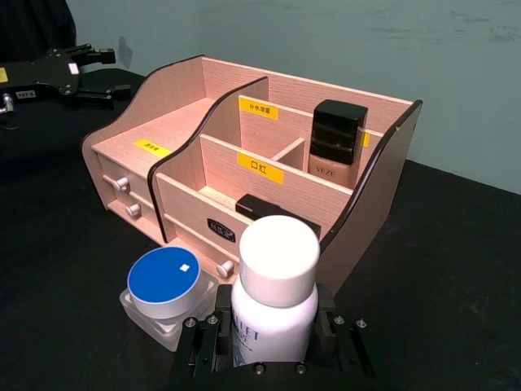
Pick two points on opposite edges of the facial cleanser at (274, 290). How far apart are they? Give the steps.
Real size ~ 3.8 cm
Edge pixels: (232, 289), (317, 292)
Apparent size = sqrt((317 - 232)**2 + (292 - 289)**2) = 85 px
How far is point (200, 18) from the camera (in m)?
0.594
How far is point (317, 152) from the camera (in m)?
0.267
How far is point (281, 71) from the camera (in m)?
0.540
